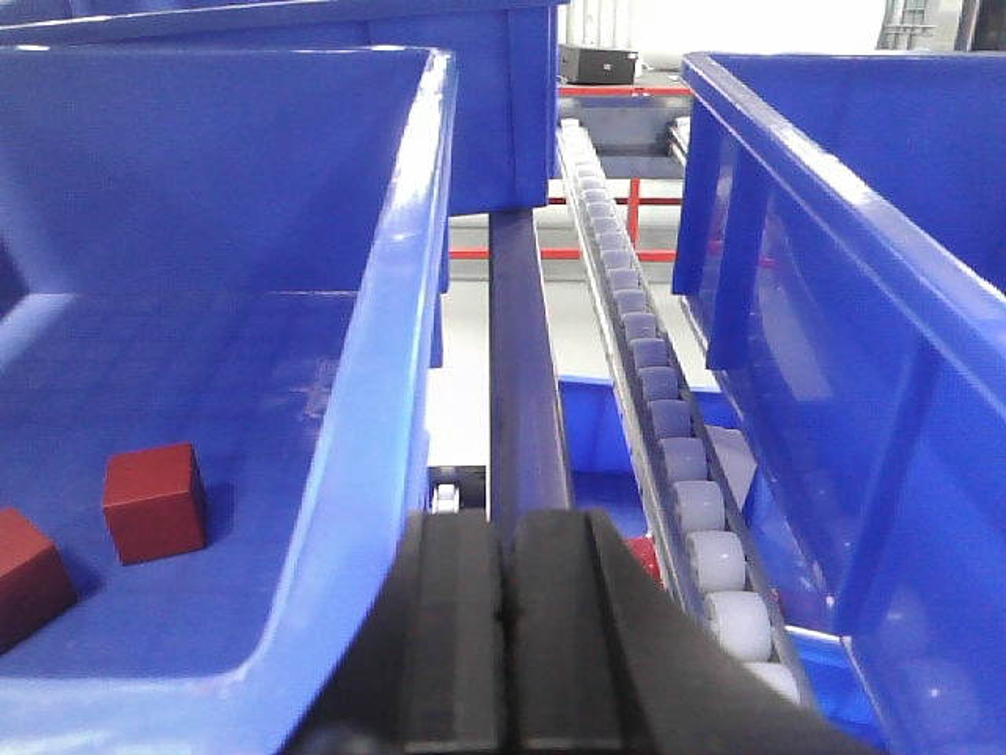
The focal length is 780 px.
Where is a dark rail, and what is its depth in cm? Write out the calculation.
Position in the image: (522, 379)
Endpoints: (489, 373), (553, 367)
Apparent span = √((553 - 489)² + (373 - 367)²) = 64 px
Actual span ≈ 3.8 cm
Distance from the camera = focal length · actual span / apparent span = 780 · 3.8 / 64 = 46.3 cm
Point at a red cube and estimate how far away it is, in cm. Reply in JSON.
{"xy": [154, 500], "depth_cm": 32.9}
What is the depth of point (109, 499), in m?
0.326
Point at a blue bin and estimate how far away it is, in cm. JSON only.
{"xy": [370, 395], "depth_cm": 16.3}
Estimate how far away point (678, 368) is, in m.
0.514
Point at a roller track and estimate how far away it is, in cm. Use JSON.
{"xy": [668, 427], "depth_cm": 45.9}
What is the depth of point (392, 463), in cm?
14.5
